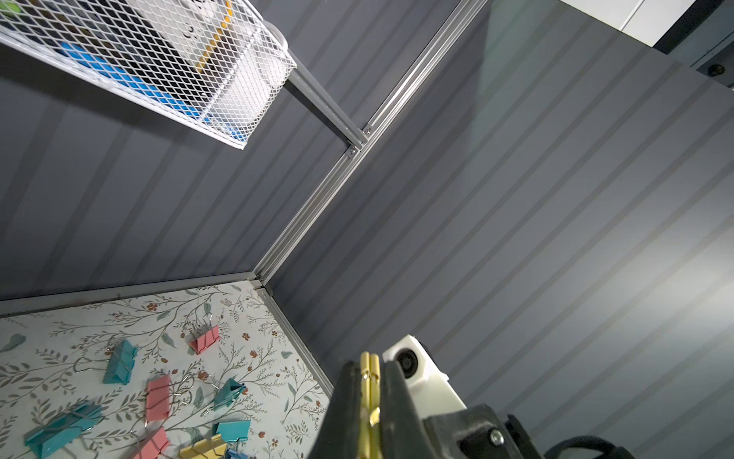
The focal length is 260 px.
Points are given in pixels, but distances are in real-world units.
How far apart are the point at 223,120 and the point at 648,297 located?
0.73 meters

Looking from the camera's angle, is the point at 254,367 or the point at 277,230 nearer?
the point at 254,367

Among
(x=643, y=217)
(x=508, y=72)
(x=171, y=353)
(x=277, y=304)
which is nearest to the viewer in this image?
(x=171, y=353)

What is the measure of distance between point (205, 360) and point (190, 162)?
314mm

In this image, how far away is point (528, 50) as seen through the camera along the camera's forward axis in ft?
1.84

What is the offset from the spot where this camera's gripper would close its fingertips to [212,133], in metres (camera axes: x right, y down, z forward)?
(-0.150, -0.137, 0.154)

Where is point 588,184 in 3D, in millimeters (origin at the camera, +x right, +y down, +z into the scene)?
(441, -82, 511)

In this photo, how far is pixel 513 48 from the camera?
572 mm

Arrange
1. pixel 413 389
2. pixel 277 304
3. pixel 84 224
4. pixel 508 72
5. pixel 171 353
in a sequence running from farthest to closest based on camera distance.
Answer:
pixel 277 304 → pixel 508 72 → pixel 171 353 → pixel 84 224 → pixel 413 389

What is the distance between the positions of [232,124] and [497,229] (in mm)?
530

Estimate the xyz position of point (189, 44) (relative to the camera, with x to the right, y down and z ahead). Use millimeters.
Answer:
(-162, -157, 234)

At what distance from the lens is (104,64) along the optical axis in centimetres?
17.1

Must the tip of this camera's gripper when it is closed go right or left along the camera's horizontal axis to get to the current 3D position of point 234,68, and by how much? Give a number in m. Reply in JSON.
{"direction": "left", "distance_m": 0.120}

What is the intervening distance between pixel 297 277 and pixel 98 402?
0.44 m

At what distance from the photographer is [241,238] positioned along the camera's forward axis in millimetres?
608

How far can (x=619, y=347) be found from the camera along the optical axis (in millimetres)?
481

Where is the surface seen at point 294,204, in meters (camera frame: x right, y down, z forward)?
(-0.187, -0.061, 0.669)

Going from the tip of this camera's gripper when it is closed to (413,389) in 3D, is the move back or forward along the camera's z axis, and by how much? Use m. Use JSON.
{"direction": "forward", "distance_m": 0.098}

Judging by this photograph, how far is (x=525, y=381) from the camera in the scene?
0.53 metres

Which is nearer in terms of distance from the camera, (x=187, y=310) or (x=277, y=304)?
(x=187, y=310)

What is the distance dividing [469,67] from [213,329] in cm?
75.5

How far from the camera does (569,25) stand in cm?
53.6

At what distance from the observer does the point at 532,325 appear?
1.739 ft

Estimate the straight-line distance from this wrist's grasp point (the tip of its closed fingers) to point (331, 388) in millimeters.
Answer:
631

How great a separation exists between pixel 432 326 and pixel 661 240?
0.45 metres

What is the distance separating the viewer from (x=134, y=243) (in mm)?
422

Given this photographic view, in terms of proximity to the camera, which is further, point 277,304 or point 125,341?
point 277,304
